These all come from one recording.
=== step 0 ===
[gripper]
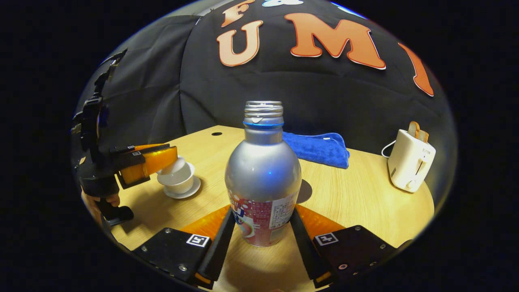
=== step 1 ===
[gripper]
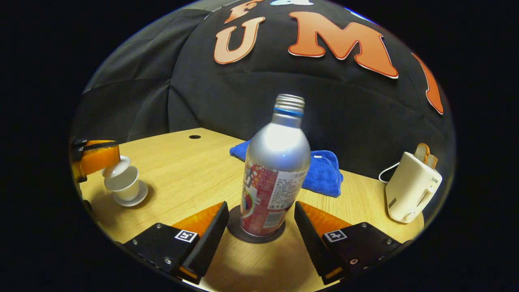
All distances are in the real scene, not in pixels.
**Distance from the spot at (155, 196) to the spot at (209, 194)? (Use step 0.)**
0.16 meters

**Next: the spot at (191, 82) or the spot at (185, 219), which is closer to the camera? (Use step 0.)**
The spot at (185, 219)

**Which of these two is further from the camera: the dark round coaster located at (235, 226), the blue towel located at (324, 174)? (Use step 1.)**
The blue towel

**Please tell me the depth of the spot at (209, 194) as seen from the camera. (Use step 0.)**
0.26 meters

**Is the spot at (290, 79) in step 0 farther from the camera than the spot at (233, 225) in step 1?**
Yes

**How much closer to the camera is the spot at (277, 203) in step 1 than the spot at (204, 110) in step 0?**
0.74 meters

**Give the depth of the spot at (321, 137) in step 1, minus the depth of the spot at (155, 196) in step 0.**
0.19 meters

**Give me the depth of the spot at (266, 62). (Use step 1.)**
0.39 meters

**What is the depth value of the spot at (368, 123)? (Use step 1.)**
0.30 meters

